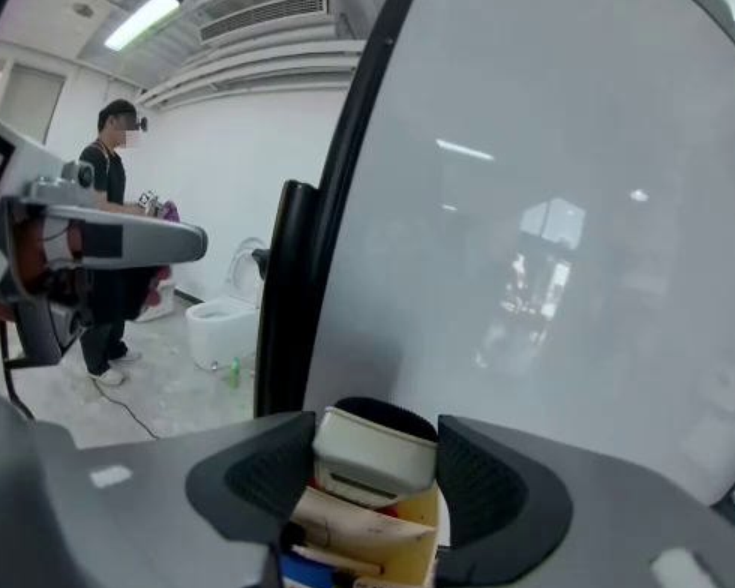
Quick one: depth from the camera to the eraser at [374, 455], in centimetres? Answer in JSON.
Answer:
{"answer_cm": 7.8}
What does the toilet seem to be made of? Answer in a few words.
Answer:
White ceramic or porcelain
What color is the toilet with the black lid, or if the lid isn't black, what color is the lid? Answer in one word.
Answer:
White
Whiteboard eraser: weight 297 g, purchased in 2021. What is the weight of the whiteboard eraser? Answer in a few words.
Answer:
297 g
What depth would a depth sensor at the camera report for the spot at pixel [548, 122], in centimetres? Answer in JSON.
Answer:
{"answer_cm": 9.7}
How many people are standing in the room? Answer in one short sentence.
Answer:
There is one person standing in the room.
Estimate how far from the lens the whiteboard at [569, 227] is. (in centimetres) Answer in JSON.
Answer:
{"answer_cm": 10.7}
